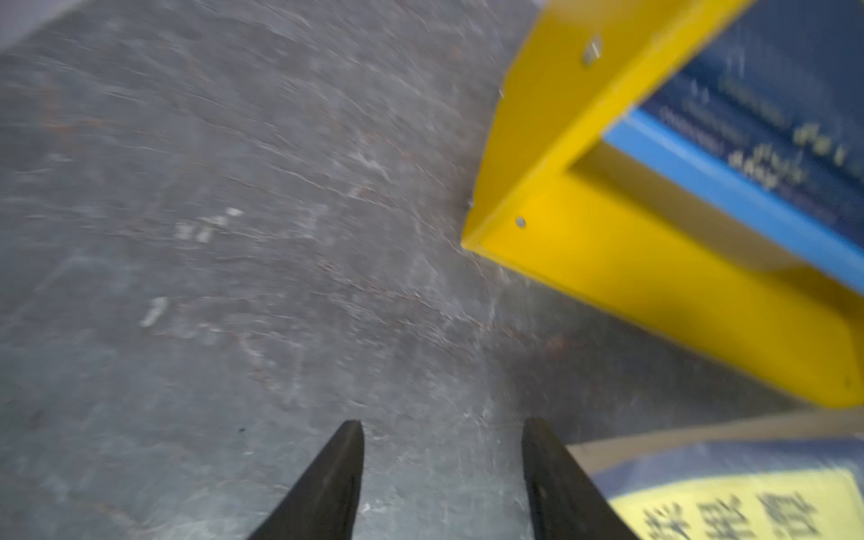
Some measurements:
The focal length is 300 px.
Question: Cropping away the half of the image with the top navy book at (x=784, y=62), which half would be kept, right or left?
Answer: left

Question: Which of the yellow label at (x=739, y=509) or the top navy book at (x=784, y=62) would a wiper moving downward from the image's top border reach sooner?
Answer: the top navy book

